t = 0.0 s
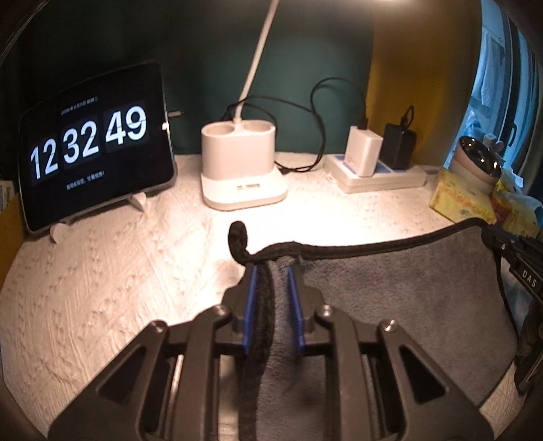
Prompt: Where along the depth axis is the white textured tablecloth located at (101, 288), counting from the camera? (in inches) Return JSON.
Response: {"value_in": 5.2}

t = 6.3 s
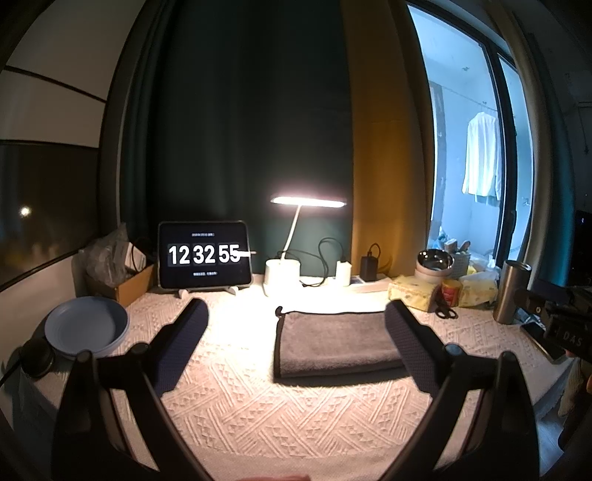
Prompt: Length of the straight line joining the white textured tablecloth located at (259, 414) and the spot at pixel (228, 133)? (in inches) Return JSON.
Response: {"value_in": 25.2}

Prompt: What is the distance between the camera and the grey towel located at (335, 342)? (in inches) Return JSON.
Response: {"value_in": 14.7}

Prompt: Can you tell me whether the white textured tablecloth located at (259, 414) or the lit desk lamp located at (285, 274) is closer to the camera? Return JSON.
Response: {"value": "white textured tablecloth"}

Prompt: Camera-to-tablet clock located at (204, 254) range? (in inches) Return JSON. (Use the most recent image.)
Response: {"value_in": 22.0}

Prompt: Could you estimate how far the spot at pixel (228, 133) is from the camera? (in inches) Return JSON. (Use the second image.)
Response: {"value_in": 22.3}

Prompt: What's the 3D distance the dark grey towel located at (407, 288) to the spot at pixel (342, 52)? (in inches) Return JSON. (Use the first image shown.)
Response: {"value_in": 11.8}

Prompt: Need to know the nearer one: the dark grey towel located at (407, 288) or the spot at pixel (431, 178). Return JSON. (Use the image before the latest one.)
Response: {"value": "dark grey towel located at (407, 288)"}

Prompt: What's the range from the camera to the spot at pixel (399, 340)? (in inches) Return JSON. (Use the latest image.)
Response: {"value_in": 3.4}

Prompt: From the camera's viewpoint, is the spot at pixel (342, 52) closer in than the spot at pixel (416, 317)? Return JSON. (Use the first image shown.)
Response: {"value": false}

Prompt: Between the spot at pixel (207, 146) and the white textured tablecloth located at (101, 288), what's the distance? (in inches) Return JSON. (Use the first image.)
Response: {"value_in": 7.5}

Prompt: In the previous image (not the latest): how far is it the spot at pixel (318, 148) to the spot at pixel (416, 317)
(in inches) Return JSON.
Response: {"value_in": 10.8}

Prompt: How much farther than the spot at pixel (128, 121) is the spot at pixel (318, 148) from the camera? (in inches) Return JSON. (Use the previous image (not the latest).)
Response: {"value_in": 4.8}

